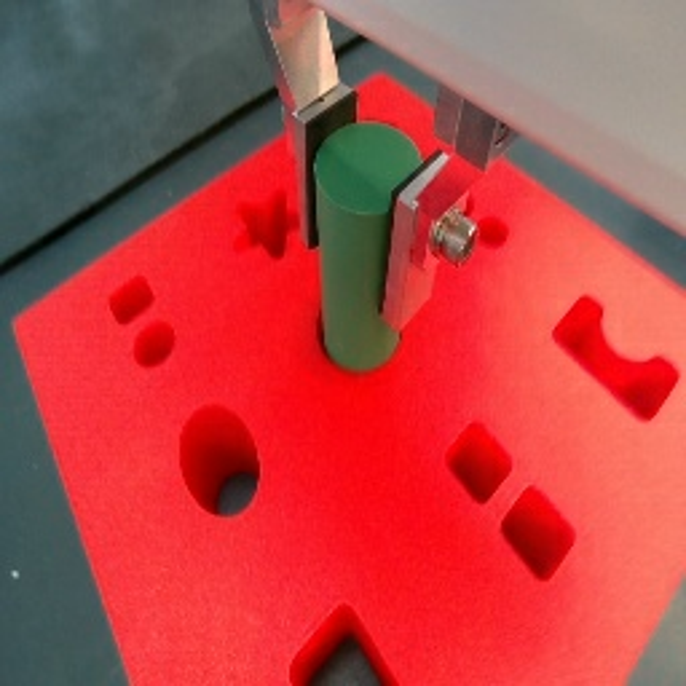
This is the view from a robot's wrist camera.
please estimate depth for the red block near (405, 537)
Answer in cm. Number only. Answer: 13.8
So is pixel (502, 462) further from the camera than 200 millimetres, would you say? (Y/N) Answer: N
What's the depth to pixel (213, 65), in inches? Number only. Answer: 12.3
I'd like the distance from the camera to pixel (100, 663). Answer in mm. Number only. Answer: 168
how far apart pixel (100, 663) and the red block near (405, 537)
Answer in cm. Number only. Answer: 13.2
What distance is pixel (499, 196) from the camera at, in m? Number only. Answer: 0.207
